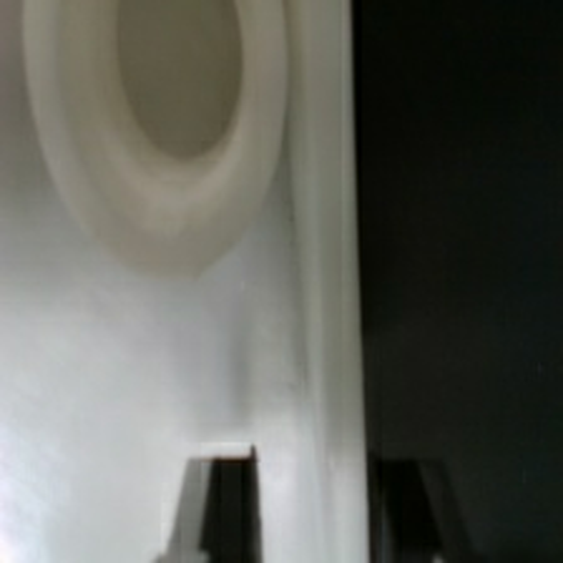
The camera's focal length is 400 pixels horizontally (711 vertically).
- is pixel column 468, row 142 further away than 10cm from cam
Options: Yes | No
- No
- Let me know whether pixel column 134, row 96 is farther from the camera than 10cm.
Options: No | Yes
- No
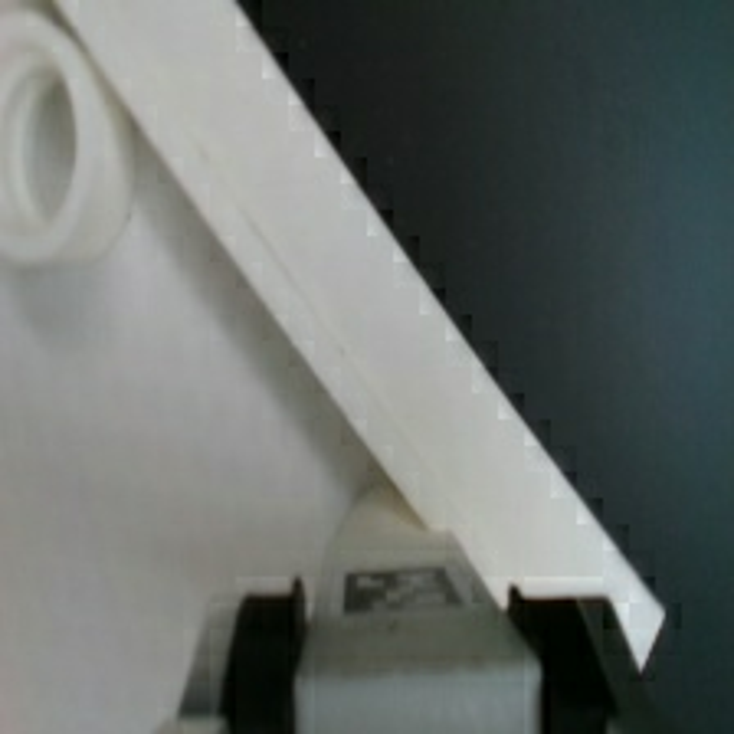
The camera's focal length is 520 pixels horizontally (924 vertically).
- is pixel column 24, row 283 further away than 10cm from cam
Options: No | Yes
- Yes
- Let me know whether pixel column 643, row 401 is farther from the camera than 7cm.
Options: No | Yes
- Yes
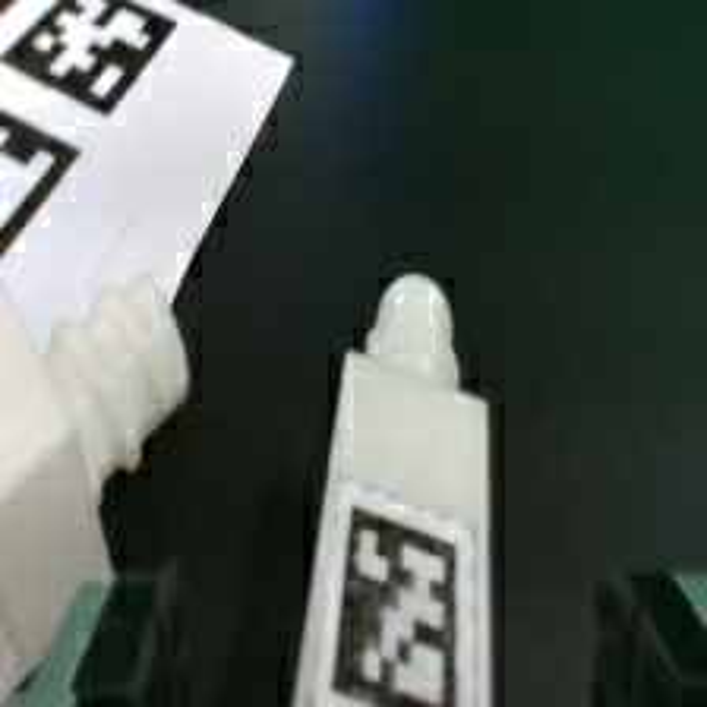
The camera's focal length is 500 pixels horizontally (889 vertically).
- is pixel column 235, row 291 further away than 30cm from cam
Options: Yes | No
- No
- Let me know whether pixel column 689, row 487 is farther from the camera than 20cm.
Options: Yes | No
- No
